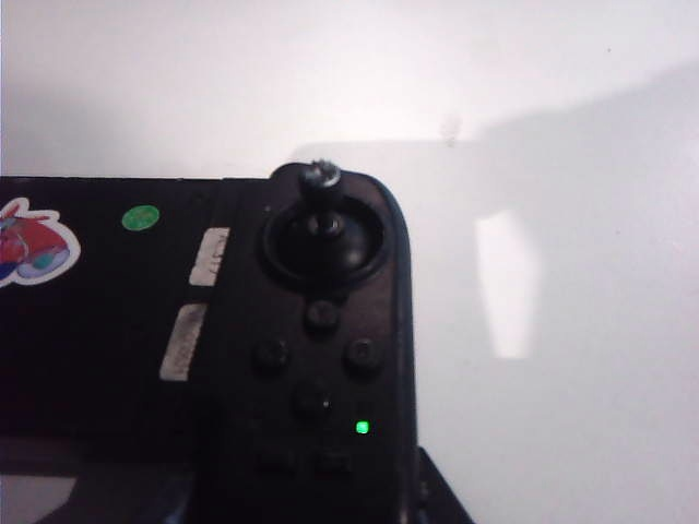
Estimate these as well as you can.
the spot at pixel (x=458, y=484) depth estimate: 12.0cm.
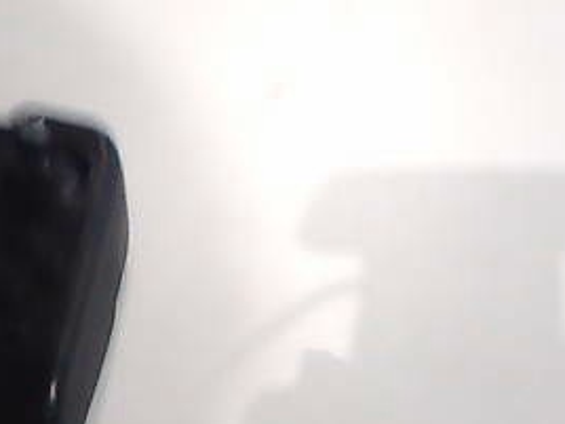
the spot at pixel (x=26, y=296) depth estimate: 22.5cm.
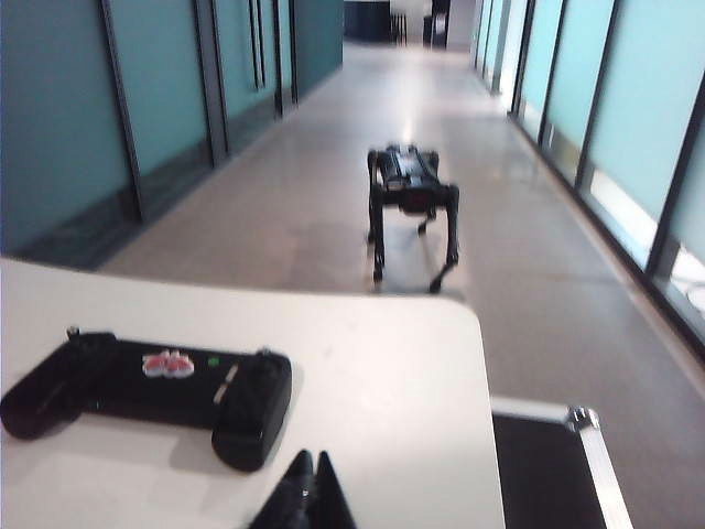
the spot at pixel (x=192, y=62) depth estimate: 280.7cm.
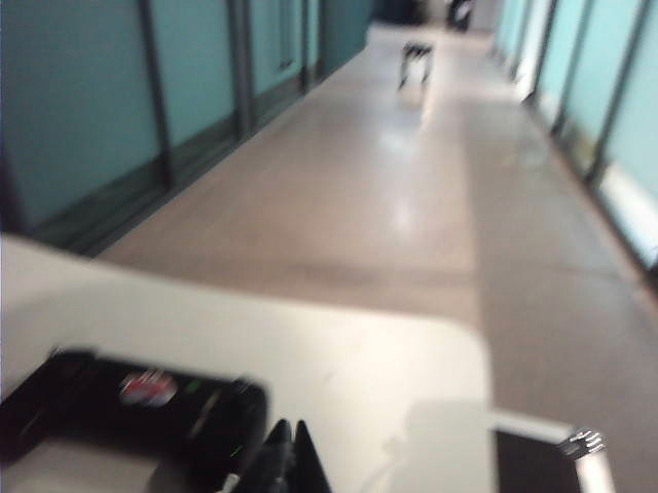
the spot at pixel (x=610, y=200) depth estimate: 251.4cm.
